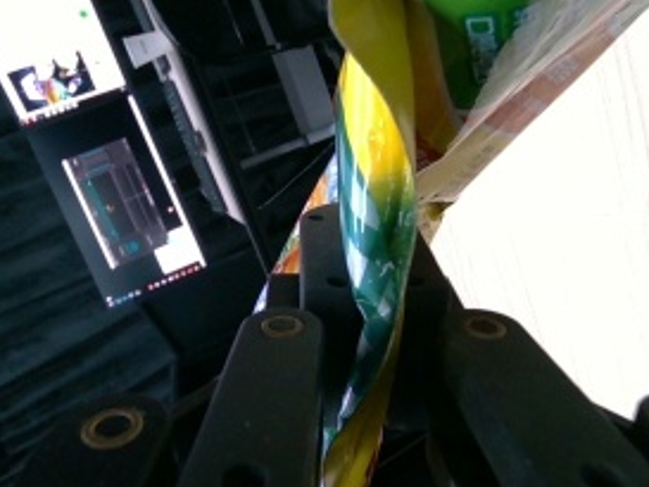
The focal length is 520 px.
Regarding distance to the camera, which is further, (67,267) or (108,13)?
(67,267)

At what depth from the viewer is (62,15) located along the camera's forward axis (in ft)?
4.920

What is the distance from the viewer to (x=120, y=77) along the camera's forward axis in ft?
5.176

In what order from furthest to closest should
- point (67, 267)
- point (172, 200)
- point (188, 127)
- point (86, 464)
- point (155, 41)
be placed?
point (67, 267) → point (172, 200) → point (188, 127) → point (155, 41) → point (86, 464)

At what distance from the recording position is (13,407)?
2137 mm

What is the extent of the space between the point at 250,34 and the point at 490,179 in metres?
0.920

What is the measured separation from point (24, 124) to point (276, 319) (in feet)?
5.926

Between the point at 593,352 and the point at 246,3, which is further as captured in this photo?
the point at 246,3

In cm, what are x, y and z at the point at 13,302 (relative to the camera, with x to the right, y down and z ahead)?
(-126.2, 24.1, 206.2)

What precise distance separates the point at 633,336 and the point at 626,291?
3.6cm

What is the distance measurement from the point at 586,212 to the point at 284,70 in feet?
4.774

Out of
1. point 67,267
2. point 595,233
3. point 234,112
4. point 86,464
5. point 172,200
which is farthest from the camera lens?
point 67,267

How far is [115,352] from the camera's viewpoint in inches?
85.49

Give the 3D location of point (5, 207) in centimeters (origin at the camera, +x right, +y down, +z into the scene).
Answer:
(-124.4, -13.9, 199.3)

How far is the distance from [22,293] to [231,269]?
931 mm

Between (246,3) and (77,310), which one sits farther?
(77,310)

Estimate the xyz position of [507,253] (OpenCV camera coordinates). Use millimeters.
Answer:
(163, 9, 462)

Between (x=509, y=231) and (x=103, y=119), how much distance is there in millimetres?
1511

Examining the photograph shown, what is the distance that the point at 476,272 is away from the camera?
0.530m

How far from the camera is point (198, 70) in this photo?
48.75 inches

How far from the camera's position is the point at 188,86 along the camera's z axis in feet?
4.166

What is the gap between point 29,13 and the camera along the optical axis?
1.479 metres

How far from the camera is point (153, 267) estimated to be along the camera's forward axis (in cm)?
173.3
